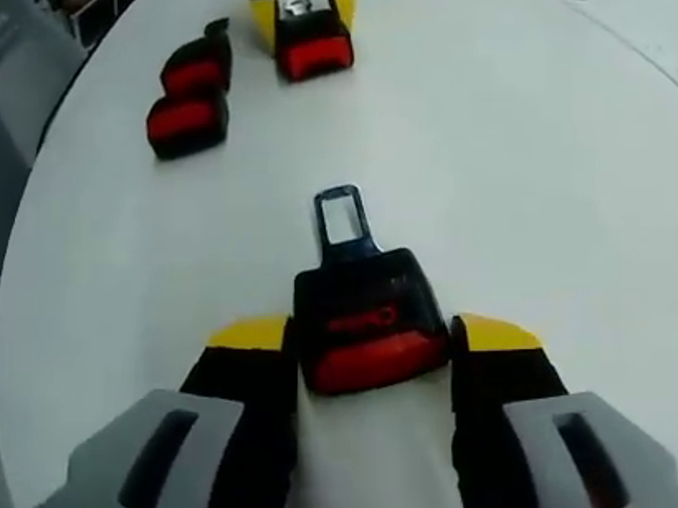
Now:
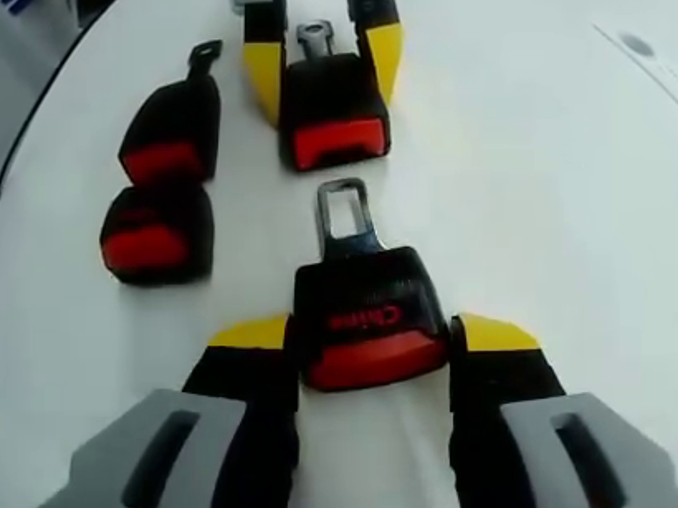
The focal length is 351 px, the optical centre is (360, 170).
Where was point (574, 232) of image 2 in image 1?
[496, 100]
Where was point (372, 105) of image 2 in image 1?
[339, 30]
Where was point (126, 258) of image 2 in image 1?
[165, 130]
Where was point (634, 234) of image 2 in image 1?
[553, 103]
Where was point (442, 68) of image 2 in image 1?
[397, 17]
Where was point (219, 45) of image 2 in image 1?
[226, 20]
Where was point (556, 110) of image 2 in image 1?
[487, 35]
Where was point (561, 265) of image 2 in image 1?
[485, 117]
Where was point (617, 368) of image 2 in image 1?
[546, 185]
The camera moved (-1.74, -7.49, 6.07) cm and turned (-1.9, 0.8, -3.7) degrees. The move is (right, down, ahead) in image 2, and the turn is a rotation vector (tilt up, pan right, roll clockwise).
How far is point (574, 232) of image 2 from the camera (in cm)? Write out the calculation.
Same point in image 1: (496, 100)
Lens distortion: too large to triangulate
Depth ≈ 14.4 cm
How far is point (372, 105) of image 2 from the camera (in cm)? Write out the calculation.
Same point in image 1: (339, 30)
Lens distortion: too large to triangulate
Depth ≈ 16.4 cm
